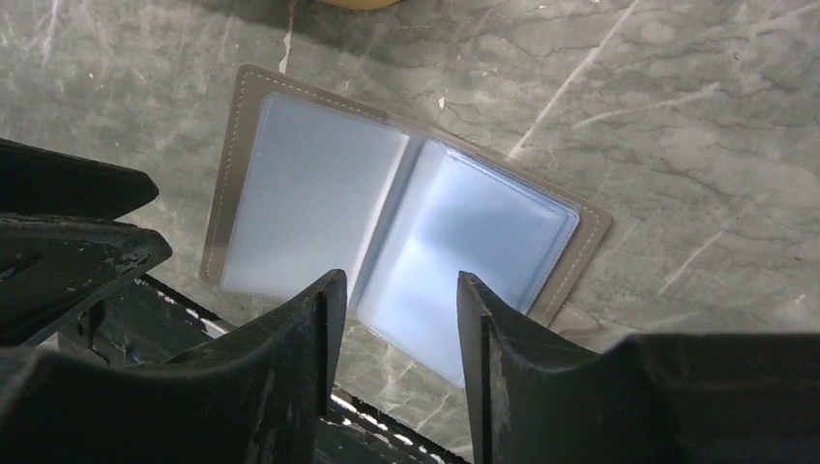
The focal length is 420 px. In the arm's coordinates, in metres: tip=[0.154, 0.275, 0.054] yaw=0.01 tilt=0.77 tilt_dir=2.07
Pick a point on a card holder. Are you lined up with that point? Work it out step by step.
Card holder: pixel (357, 192)
Where the gripper would land, going straight down: (442, 255)
Error right in the image ≈ -0.035 m
Error up in the image ≈ 0.027 m
Image right, in the arm's axes = (cos(yaw), sin(yaw)) = (cos(0.01), sin(0.01)) = (1.000, 0.010)
Image up, in the arm's axes = (-sin(yaw), cos(yaw)) = (-0.010, 1.000)
Move = error right · image right + error up · image up = -0.035 · (1.000, 0.010) + 0.027 · (-0.010, 1.000) = (-0.035, 0.027) m
Target = tip + move = (0.154, 0.275) + (-0.035, 0.027) = (0.119, 0.302) m
Distance to move = √((-0.035)² + 0.027²) = 0.044 m
Lined up (within 0.02 m)? 0.044 ≥ 0.02, so no
